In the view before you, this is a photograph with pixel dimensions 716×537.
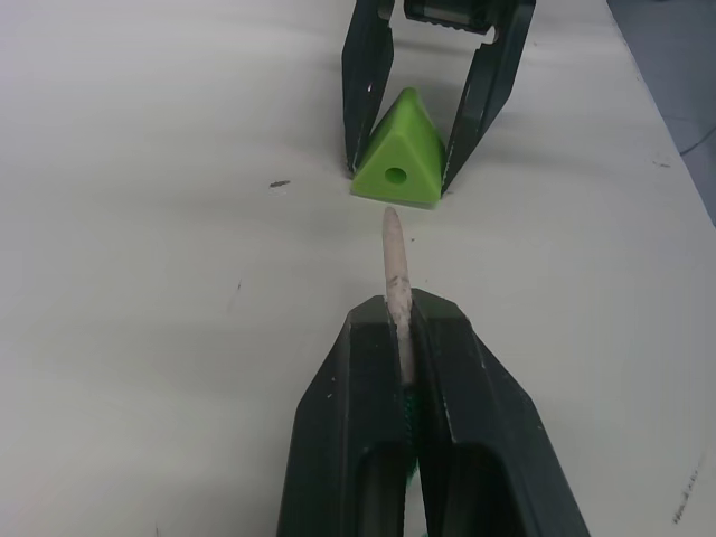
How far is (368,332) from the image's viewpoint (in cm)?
7.3

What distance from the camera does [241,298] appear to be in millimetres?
144

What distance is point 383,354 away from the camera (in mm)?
69

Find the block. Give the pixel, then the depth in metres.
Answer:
(398, 156), 0.162 metres

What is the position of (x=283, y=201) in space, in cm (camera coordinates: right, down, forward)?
(-2.9, -2.5, 17.1)

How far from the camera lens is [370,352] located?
2.69 inches

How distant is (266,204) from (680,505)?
15.8cm

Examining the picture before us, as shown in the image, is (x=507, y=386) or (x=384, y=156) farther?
(x=384, y=156)

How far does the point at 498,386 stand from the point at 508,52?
5.32 inches

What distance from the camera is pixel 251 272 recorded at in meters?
0.15

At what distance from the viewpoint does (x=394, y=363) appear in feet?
0.22

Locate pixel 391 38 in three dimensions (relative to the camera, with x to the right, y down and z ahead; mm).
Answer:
(13, -89, 170)

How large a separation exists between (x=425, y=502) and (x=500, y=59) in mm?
147

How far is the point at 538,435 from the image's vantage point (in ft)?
0.20

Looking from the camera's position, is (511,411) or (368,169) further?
(368,169)

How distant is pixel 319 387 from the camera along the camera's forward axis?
6.8 centimetres

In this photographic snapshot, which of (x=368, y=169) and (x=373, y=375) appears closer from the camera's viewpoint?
(x=373, y=375)
